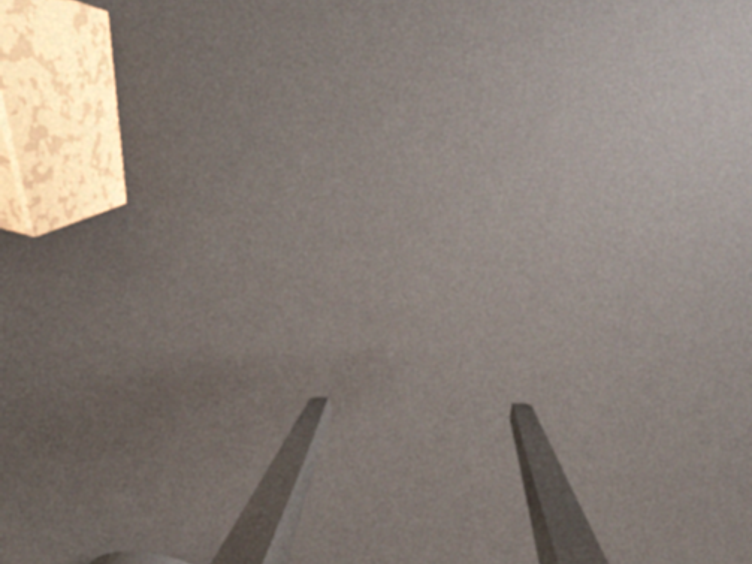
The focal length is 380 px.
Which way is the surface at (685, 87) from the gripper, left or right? right
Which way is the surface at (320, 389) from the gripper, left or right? left
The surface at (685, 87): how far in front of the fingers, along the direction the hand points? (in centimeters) 3.9 centimeters
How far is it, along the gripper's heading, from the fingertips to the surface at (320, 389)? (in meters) 0.038 meters
